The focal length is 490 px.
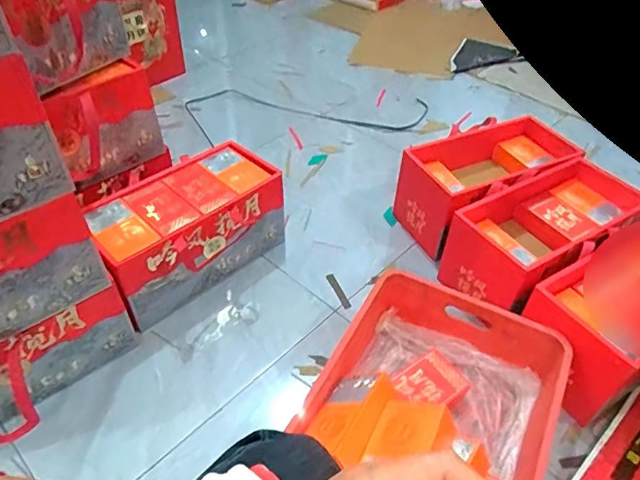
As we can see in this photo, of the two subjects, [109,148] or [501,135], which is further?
[501,135]

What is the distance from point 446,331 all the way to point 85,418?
0.69 metres

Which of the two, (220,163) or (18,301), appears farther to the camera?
(220,163)

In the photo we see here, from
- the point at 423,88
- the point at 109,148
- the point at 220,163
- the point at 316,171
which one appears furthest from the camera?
the point at 423,88

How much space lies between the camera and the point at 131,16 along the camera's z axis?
5.845 feet

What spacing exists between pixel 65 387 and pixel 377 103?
141.6 cm

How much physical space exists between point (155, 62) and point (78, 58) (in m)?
1.01

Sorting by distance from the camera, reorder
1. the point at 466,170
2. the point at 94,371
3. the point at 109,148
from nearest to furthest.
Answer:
the point at 94,371 → the point at 109,148 → the point at 466,170

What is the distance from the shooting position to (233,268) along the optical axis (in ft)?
3.71

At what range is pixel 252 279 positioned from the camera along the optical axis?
3.729ft

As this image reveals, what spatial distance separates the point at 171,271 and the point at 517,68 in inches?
64.25

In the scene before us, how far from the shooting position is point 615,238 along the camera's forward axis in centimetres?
104.8

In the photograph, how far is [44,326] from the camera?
2.618ft

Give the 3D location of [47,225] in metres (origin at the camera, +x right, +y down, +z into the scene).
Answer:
(-0.398, -0.021, 0.711)

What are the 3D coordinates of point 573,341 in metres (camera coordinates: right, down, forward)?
(0.436, 0.174, 0.837)

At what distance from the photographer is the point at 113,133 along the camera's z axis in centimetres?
104.3

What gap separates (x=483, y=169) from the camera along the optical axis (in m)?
1.32

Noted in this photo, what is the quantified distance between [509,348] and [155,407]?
66.0 cm

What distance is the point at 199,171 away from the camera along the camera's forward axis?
3.604ft

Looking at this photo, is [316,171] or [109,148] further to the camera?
[316,171]

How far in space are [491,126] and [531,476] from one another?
890mm

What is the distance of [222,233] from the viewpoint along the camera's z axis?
3.392 ft

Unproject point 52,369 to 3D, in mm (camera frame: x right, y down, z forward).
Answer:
(-474, 230, 862)
